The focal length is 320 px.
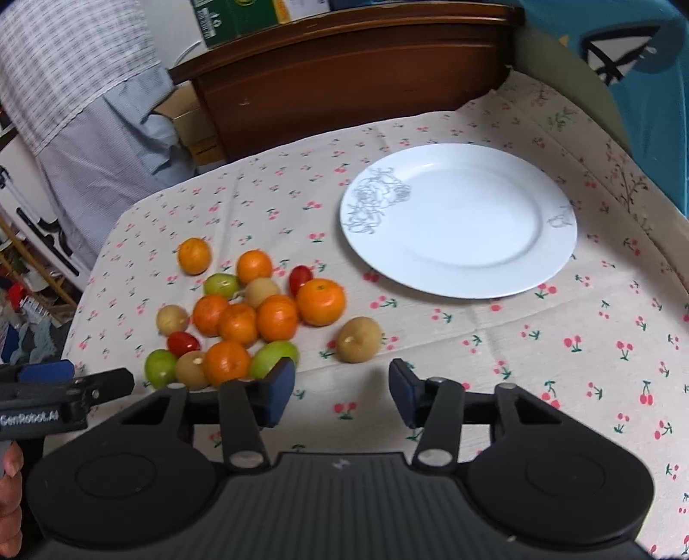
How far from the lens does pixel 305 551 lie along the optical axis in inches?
1.37

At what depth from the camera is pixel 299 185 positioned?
0.34m

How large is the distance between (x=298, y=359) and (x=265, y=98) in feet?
1.25

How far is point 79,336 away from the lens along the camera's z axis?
10.63 inches

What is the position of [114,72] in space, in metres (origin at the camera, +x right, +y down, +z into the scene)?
(-0.452, -0.433, 0.404)

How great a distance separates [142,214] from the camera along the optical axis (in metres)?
0.39

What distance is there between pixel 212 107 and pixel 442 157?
0.35m

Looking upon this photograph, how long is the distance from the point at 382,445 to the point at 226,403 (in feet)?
0.37

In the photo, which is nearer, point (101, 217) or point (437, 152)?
point (437, 152)

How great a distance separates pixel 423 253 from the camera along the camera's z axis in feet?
0.78

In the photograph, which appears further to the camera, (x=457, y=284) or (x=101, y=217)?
(x=101, y=217)

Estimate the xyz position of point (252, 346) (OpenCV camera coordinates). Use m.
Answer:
(-0.063, 0.040, 0.220)

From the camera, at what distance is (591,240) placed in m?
0.21

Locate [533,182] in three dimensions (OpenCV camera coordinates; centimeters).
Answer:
(18.4, -10.2, 25.5)

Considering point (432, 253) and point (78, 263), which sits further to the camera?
point (78, 263)

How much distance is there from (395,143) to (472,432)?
1.065 ft

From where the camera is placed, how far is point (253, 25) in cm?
29.5

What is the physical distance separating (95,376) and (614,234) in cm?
40.4

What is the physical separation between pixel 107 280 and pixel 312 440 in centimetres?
32.3

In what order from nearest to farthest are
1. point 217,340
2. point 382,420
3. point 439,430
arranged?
point 439,430 → point 382,420 → point 217,340

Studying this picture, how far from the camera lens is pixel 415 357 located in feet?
0.62

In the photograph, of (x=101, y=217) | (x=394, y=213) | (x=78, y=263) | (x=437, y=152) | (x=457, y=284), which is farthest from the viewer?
(x=78, y=263)

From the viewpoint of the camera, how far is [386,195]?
28.8 centimetres
